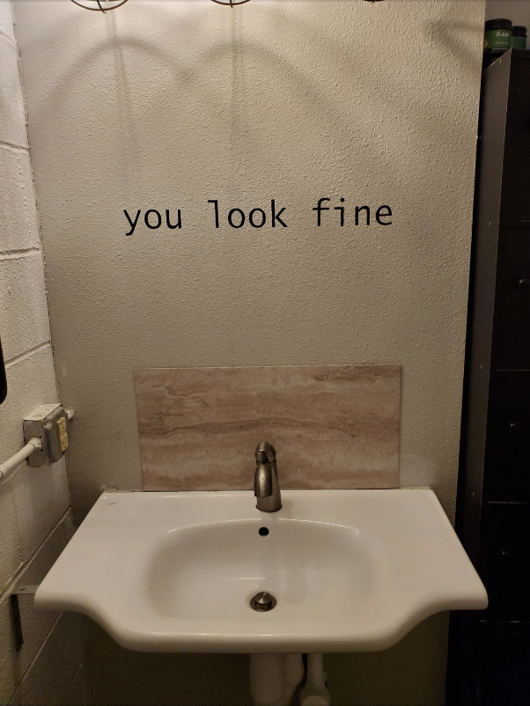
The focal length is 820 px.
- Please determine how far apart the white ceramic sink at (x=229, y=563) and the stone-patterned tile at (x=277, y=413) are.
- approximately 33 cm
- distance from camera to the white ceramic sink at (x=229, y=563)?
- approximately 170 cm
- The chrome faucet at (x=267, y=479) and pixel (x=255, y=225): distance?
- approximately 51 cm
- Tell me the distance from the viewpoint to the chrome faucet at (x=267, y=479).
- approximately 164 cm
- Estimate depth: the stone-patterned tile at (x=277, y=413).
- approximately 175 cm
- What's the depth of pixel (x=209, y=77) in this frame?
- approximately 162 cm
